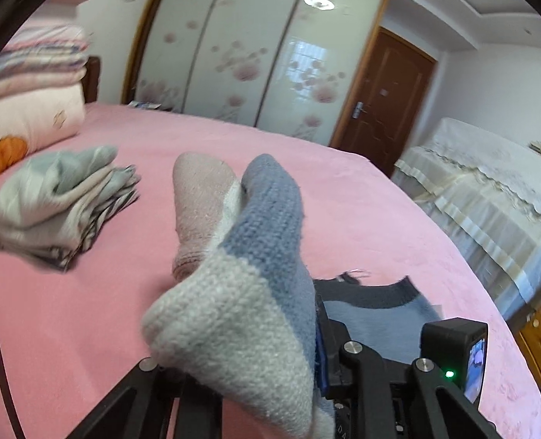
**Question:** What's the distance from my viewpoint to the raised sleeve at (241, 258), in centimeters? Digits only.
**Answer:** 6.3

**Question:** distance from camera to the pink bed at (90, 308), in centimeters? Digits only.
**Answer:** 20.4

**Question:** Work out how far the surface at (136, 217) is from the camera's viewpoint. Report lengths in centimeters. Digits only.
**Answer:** 36.6

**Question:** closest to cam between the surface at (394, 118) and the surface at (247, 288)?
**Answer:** surface at (247, 288)

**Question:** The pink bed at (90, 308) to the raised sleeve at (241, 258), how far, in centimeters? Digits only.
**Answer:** 26.2

